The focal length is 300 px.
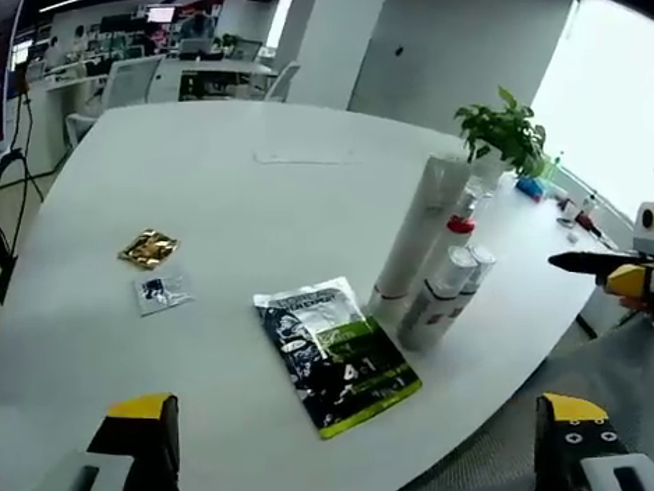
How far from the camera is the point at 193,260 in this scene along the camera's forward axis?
330 mm

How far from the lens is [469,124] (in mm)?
1008

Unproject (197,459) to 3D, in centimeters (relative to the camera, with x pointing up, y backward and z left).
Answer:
(-15.7, -16.4, 10.4)

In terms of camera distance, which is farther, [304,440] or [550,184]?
[550,184]

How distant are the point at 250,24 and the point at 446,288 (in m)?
6.265

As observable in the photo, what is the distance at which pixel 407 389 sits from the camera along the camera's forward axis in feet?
0.828

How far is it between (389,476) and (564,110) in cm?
275.6

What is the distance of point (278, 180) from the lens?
533mm

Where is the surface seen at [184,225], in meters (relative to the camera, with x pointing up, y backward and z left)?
(0.031, -0.377, 0.198)

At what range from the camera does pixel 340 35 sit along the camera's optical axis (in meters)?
2.454

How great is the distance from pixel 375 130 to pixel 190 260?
3.055 feet

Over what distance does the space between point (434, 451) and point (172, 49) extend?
13.016 ft

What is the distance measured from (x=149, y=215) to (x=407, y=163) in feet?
2.256

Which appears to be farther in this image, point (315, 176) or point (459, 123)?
point (459, 123)

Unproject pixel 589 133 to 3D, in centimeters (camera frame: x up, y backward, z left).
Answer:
(96.8, -152.1, -203.7)

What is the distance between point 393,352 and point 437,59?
131.39 inches

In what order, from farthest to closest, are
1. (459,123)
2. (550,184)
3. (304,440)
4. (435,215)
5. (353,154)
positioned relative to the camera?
(459,123) → (550,184) → (353,154) → (435,215) → (304,440)

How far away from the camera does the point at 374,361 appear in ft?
0.884

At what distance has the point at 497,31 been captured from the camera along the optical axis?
194.4cm

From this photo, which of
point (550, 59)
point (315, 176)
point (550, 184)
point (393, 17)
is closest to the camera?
point (315, 176)

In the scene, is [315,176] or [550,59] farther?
[550,59]

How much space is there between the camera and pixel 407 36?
9.262 feet

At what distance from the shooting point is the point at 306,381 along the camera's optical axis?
24.0cm
